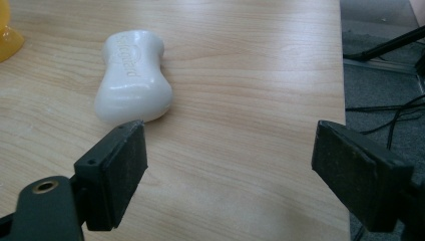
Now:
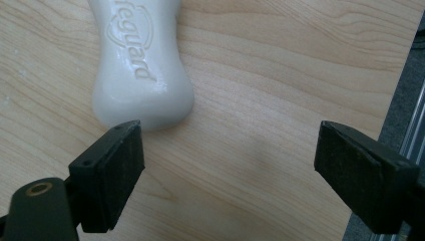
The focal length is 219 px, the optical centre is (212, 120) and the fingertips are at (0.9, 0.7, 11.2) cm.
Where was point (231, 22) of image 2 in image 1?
[201, 62]
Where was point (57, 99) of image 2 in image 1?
[69, 122]
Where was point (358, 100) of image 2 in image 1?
[315, 90]
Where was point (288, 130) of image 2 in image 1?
[260, 116]
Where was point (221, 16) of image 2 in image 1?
[194, 60]
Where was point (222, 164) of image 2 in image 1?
[204, 149]
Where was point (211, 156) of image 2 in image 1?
[194, 144]
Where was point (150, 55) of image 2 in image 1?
[138, 65]
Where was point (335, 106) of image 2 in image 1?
[296, 95]
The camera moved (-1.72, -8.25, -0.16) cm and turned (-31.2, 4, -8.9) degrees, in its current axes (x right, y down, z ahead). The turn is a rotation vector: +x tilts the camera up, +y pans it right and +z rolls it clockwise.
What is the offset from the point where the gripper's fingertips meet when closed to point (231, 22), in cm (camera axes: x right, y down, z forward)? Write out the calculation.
Match in image 1: (201, 62)
Lens distortion: small
Without the rotation = (201, 62) rotated by (31.2, -4, 8.9) degrees = (203, -111)
Disparity in y = -111 - 22 = -133 px
Pixels from centre = -111 - 120 = -231 px
Depth = (focal length · move down - pixels from centre · move ahead) / disparity = (219 · (-8.25) - (-231) · (-0.16)) / (-133) = (-1806.75 - 36.96) / (-133) = -1843.71 / (-133) = 13.9 cm
Right of the camera = (x - centre x) · depth / focal length = (231 - 212) · 13.9 / 219 = 1.2 cm
Down from the camera = (y - centre y) · depth / focal length = (22 - 120) · 13.9 / 219 = -6.2 cm
From the fingertips = (right, down, depth) - fingertips = (1.2, -6.2, 13.9) - (0.9, 0.7, 11.2) = (0.3, -6.9, 2.7) cm
Would the fingertips close on that exact spot? no
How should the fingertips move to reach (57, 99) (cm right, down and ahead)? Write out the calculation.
Match in image 1: (69, 122)
Lens distortion: small
Without the rotation = (69, 122) rotated by (31.2, -4, 8.9) degrees = (26, -46)
Disparity in y = -46 - 99 = -145 px
Pixels from centre = -46 - 120 = -166 px
Depth = (focal length · move down - pixels from centre · move ahead) / disparity = (219 · (-8.25) - (-166) · (-0.16)) / (-145) = (-1806.75 - 26.56) / (-145) = -1833.31 / (-145) = 12.6 cm
Right of the camera = (x - centre x) · depth / focal length = (57 - 212) · 12.6 / 219 = -8.9 cm
Down from the camera = (y - centre y) · depth / focal length = (99 - 120) · 12.6 / 219 = -1.2 cm
From the fingertips = (right, down, depth) - fingertips = (-8.9, -1.2, 12.6) - (0.9, 0.7, 11.2) = (-9.8, -1.9, 1.4) cm
Would the fingertips close on that exact spot? no
